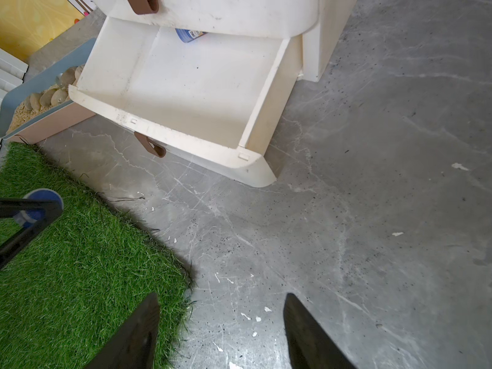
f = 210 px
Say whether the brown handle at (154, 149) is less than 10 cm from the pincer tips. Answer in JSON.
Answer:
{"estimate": false}
